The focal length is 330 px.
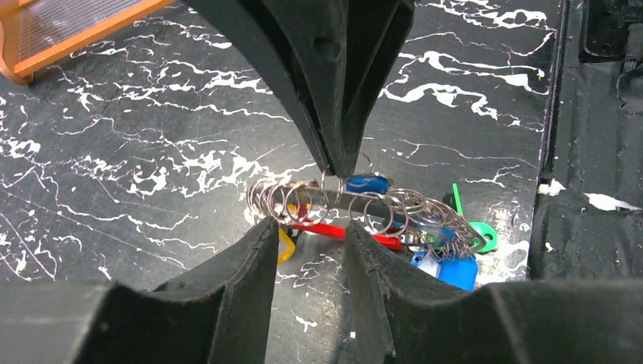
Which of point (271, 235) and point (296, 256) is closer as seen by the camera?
point (271, 235)

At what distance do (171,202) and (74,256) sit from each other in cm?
10.3

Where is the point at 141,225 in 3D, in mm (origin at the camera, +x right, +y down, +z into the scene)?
(-160, 37, 299)

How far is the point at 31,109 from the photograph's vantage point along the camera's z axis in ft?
1.348

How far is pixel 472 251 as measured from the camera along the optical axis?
206mm

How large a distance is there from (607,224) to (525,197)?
0.052 meters

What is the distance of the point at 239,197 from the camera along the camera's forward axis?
0.952 ft

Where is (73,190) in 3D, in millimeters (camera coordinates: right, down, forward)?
(-250, 6, 336)

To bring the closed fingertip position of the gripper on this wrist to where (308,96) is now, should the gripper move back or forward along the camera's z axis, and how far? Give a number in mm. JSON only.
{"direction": "back", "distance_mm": 28}

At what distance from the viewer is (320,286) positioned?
0.795 ft

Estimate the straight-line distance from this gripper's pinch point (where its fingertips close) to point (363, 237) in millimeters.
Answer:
41

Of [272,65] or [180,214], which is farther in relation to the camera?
[180,214]

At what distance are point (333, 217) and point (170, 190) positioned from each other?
0.160 meters

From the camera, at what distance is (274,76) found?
0.375 feet

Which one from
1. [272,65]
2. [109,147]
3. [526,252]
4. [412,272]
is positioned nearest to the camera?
[412,272]

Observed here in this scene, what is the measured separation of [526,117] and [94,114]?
0.449 meters

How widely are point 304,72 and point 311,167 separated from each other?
0.183 meters

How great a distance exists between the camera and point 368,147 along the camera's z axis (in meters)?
0.284

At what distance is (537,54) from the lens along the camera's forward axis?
0.950 feet

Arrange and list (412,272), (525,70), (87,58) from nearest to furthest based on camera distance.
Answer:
(412,272), (525,70), (87,58)

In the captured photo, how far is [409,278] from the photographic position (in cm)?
7.9

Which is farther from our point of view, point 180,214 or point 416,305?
point 180,214

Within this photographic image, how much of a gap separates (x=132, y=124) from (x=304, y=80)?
0.316 m

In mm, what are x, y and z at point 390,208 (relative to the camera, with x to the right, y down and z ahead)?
(36, 11, 159)

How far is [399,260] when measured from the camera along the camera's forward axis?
9.4 centimetres

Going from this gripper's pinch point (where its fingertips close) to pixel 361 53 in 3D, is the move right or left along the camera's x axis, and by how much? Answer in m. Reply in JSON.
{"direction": "right", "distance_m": 0.020}

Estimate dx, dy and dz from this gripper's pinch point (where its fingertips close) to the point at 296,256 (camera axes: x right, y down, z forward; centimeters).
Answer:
(-1.2, 3.8, 10.6)
